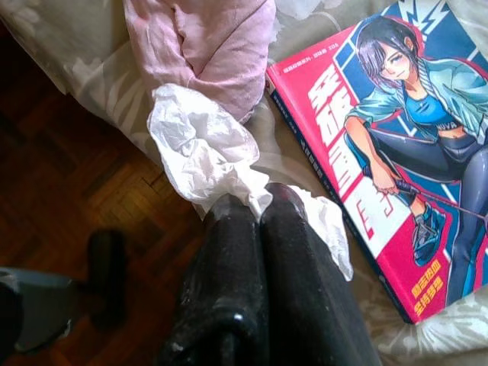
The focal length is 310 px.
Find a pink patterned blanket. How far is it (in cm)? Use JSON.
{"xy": [210, 45], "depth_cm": 18.9}
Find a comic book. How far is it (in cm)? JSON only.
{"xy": [381, 144], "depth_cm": 20.6}
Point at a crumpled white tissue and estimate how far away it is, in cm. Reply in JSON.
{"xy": [199, 149], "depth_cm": 10.1}
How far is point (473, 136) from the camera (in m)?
0.208
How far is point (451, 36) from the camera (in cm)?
21.1
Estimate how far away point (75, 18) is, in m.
0.230
